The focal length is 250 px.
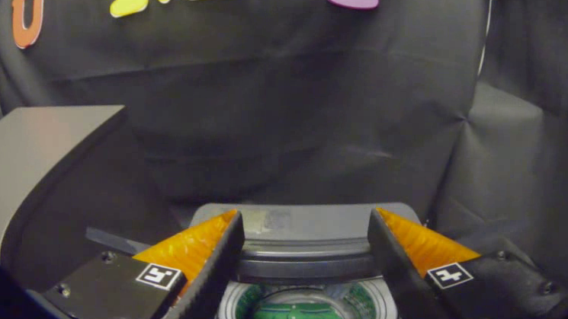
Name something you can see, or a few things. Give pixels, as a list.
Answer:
- lid (306, 221)

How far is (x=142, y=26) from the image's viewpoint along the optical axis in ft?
1.416

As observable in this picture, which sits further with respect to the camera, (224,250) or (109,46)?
(109,46)

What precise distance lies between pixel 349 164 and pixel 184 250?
27.34 inches

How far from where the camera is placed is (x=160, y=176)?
767 mm

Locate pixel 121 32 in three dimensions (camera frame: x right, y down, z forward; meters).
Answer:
(-0.431, -0.336, 0.435)

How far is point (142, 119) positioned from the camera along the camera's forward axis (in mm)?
621

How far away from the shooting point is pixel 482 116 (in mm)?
462

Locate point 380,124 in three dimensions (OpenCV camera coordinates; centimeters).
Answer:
(27.7, -11.0, 66.1)

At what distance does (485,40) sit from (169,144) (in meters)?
0.938

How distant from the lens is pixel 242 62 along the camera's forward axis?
0.527 m

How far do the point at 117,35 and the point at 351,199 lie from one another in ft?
3.051

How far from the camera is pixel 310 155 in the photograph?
0.732 meters

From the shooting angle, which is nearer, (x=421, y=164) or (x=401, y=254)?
(x=401, y=254)

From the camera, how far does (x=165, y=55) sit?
1.619 ft

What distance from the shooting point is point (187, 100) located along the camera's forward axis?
23.09 inches

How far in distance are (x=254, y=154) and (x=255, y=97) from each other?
201 millimetres

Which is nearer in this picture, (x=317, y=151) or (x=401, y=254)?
(x=401, y=254)
